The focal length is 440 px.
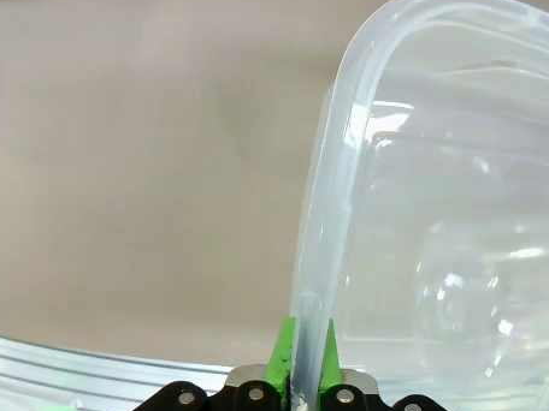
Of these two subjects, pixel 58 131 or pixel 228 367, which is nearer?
pixel 58 131

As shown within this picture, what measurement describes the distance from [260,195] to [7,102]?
0.700 ft

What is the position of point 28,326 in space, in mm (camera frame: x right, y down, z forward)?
(-212, 100, 324)

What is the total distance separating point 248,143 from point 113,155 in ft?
0.334

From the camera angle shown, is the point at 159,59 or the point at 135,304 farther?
the point at 135,304

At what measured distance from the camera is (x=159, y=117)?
0.311m

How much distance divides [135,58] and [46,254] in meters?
0.168

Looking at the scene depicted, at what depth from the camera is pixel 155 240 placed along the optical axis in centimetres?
32.8

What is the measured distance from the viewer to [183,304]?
0.343 metres

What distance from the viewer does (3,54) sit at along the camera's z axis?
27.8 centimetres

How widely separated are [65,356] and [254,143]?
374 millimetres

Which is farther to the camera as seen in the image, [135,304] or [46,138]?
[135,304]

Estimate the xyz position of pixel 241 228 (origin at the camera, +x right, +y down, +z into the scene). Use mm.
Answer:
(-26, 18, 338)

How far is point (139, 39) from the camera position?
0.972 ft

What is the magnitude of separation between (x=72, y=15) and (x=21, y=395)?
476 mm

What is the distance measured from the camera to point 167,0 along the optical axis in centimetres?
29.4

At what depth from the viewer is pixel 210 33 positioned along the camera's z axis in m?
0.304

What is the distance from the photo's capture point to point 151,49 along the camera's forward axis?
0.983 ft

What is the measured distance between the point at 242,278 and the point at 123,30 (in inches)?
8.44

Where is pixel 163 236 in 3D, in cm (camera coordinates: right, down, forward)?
(-8.6, 2.3, 32.9)

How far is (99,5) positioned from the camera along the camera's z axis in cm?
28.5
